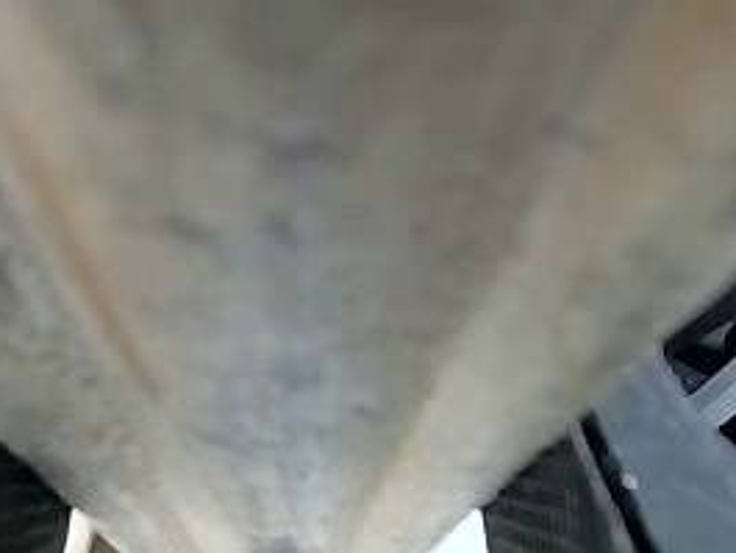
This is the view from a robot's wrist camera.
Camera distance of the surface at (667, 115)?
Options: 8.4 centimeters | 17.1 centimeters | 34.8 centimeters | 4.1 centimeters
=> 4.1 centimeters
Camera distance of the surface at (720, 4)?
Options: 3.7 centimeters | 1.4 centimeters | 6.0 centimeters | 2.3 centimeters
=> 3.7 centimeters
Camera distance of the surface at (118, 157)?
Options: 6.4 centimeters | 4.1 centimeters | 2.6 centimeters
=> 4.1 centimeters
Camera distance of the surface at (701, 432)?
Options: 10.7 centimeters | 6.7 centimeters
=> 6.7 centimeters
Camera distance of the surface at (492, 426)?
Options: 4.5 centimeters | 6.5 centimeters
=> 6.5 centimeters
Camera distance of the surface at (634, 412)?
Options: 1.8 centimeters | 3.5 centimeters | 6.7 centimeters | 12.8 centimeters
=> 6.7 centimeters
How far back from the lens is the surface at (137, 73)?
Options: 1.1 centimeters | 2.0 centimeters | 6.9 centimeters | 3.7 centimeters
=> 3.7 centimeters
